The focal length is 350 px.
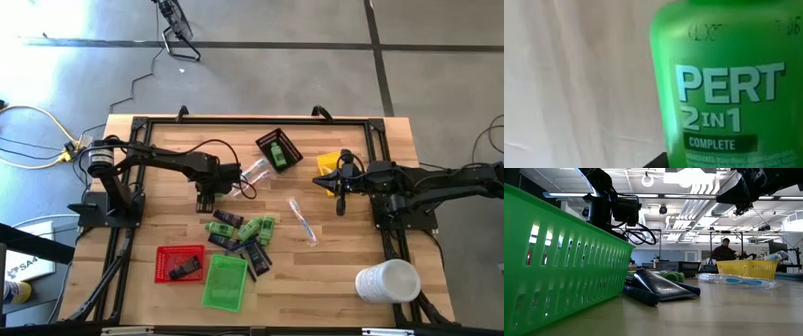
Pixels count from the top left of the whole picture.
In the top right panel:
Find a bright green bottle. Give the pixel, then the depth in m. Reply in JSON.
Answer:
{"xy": [735, 114], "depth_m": 0.068}

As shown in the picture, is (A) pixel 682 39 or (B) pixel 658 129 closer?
(A) pixel 682 39

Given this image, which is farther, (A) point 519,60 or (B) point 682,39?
(A) point 519,60

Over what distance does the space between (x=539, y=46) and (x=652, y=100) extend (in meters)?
0.038

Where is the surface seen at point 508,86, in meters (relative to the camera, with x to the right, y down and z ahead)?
(-0.046, 0.001, 0.119)

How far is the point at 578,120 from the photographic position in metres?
0.117

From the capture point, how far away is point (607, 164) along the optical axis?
0.393 ft

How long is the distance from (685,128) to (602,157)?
54 mm

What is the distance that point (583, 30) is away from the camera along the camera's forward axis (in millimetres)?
107

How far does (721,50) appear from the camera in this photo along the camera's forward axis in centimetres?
6.5

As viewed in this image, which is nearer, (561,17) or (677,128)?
(677,128)

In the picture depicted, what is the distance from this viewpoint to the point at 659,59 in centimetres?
7.4

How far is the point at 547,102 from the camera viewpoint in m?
0.118

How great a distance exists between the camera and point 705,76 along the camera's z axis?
0.223ft

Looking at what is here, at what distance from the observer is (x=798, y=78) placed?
6.7 cm

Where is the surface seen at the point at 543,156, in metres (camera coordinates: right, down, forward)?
(-0.038, 0.025, 0.125)

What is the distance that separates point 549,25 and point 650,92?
0.117 feet

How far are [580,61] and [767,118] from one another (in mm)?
64
